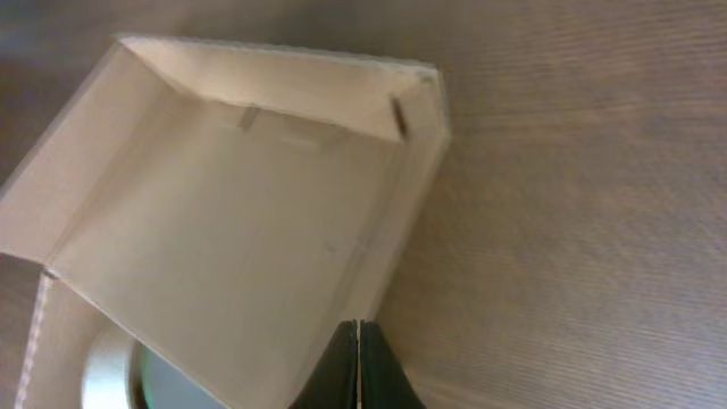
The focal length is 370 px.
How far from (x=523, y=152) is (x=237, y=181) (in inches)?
5.84

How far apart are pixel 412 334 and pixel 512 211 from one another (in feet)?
0.29

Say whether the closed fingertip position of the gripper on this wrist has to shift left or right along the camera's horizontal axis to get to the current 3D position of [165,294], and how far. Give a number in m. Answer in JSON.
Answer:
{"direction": "left", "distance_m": 0.094}

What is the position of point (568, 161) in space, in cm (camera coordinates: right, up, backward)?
(10.2, 2.0, -17.9)

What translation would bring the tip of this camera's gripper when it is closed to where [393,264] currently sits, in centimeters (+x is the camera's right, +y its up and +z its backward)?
(1.9, 0.0, -11.7)

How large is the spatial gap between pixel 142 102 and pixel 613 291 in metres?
0.27

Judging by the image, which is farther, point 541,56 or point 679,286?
point 541,56

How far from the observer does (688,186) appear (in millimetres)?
157

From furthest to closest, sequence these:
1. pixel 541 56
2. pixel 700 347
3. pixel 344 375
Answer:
pixel 541 56, pixel 700 347, pixel 344 375

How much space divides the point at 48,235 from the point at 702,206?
0.32 meters

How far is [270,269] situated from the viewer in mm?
171

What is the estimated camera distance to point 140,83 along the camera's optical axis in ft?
0.71

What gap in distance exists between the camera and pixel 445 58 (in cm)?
20.9

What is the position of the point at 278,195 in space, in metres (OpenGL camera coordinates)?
(-0.041, 0.004, -0.188)

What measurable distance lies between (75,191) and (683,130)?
0.995 ft

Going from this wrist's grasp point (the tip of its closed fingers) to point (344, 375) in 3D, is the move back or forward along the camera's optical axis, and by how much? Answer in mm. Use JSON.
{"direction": "back", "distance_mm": 30}

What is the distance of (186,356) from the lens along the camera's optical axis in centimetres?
16.4

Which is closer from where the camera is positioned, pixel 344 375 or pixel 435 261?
pixel 344 375

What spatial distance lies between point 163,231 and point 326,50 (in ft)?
0.50

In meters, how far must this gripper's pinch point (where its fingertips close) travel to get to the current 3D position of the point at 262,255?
0.09

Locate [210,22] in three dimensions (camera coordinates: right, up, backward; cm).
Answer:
(-12.3, 14.9, -30.1)

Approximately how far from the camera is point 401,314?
213 millimetres

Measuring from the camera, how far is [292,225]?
0.593 feet

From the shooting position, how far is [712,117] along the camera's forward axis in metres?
0.15

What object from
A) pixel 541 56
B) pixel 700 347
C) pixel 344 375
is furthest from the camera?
pixel 541 56

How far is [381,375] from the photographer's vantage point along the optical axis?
6.5 centimetres
